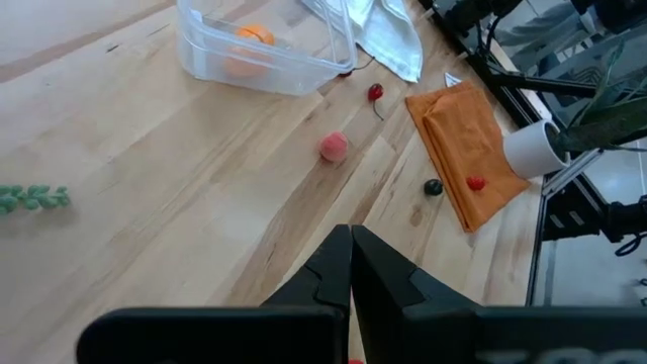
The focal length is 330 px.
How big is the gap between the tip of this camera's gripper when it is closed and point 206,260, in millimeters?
211

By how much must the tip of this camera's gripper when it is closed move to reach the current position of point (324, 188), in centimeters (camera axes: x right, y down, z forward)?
(-1.2, -1.5, 26.2)

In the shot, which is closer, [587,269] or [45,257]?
[45,257]

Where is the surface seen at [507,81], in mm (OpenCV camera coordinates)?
(374, -213, 666)

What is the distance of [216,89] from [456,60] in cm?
50.3

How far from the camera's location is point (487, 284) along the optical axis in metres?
0.480

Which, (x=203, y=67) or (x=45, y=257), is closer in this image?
(x=45, y=257)

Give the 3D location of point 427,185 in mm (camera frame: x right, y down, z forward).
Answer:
(142, 1, 459)

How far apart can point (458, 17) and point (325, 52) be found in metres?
0.358

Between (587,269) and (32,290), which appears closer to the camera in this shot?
(32,290)

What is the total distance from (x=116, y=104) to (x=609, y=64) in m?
0.683

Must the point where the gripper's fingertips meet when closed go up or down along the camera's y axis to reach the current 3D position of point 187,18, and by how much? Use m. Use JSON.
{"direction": "up", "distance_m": 0.149}

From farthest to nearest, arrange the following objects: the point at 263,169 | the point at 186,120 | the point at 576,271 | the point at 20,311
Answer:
the point at 576,271
the point at 263,169
the point at 186,120
the point at 20,311

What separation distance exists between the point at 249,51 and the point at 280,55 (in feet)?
0.088

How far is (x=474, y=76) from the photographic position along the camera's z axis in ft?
2.189

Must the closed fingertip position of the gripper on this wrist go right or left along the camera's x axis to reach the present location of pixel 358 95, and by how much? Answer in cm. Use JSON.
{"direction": "right", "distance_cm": 3.5}

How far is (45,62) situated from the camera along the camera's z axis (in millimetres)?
260

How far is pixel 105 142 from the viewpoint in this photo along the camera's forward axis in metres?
0.266

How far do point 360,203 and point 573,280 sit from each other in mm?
3326

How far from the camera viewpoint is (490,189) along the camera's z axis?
54.9cm

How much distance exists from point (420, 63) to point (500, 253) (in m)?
0.340

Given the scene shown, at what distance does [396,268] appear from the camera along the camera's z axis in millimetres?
74

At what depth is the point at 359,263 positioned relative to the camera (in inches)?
3.35

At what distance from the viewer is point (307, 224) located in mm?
346

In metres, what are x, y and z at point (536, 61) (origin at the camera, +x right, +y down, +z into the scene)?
(1.330, -0.782, 2.047)

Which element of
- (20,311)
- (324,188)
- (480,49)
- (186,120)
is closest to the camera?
(20,311)

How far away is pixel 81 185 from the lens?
0.814 ft
